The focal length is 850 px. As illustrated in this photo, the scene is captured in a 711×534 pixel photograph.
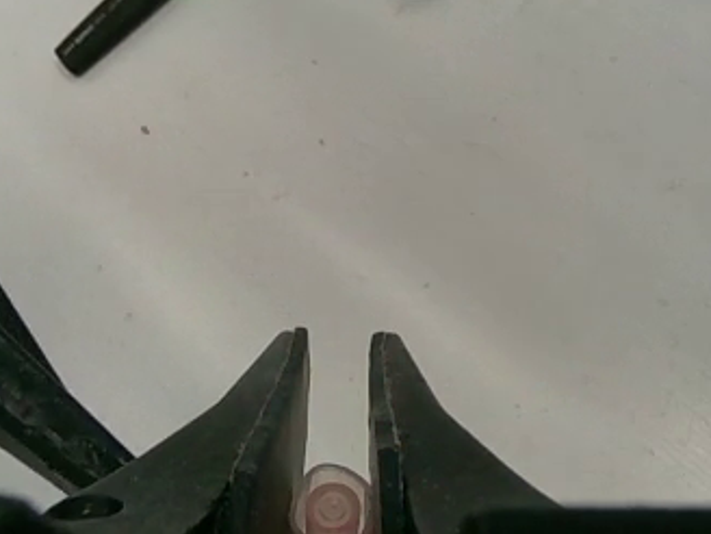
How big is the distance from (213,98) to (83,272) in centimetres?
11.6

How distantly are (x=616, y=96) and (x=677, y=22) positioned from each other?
4.6 cm

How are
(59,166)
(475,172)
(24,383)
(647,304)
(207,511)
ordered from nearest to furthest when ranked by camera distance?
(207,511), (24,383), (647,304), (475,172), (59,166)

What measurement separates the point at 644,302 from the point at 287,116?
20.2 cm

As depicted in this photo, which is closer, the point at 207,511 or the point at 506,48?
the point at 207,511

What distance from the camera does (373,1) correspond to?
446 mm

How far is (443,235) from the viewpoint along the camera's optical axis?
39.6cm

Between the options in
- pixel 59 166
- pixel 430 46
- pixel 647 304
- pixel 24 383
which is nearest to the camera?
pixel 24 383

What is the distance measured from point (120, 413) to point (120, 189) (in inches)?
4.77

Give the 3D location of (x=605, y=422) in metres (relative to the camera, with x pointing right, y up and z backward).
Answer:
(0.104, -0.064, -0.350)

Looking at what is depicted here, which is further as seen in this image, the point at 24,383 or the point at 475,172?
the point at 475,172

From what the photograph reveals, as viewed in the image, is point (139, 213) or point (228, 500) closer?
point (228, 500)

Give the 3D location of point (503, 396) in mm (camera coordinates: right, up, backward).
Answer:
(64, -56, -366)

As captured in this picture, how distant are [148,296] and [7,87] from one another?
175mm

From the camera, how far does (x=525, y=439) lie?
0.358 meters

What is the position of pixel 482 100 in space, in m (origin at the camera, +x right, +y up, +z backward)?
(0.061, 0.080, -0.410)

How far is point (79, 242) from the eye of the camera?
1.508ft

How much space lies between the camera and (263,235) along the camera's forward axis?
425 millimetres

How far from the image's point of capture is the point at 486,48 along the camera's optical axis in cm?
41.7

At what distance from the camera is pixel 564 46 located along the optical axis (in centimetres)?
40.4

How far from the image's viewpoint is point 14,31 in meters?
0.522

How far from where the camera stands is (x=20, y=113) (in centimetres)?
50.0

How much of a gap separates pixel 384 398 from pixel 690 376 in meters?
0.271
